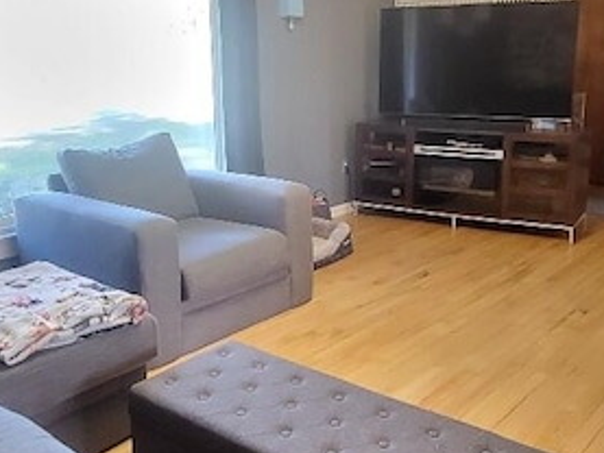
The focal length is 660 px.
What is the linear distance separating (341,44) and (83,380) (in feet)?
11.2

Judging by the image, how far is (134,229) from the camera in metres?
2.47

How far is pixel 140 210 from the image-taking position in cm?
291

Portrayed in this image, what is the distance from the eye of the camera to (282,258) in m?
3.13

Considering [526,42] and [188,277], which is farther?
[526,42]

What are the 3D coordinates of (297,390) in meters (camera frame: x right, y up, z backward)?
(-0.01, -0.41, -1.72)

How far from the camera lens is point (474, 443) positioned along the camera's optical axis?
59.2 inches

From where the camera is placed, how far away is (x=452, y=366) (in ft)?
8.75

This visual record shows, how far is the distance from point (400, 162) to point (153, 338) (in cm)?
299

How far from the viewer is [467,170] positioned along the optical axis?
4.65 metres

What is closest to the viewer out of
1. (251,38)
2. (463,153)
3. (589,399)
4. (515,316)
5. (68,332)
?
(68,332)

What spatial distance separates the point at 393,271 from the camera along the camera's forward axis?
12.5 ft

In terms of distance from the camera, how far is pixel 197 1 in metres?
3.85

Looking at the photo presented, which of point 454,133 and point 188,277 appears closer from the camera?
point 188,277

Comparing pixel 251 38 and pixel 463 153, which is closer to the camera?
pixel 251 38

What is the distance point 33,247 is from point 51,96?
800mm

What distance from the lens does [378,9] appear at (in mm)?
5017

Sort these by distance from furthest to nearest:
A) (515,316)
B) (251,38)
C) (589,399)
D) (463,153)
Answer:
(463,153)
(251,38)
(515,316)
(589,399)

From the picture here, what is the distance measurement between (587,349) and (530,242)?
1.59m

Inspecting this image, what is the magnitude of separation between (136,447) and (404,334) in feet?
4.81

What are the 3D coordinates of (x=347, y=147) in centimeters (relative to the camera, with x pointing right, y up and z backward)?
(34, 62, -502)

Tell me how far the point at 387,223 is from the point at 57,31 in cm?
263

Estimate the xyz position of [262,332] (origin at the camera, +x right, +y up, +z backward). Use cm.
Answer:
(-18, -46, -300)
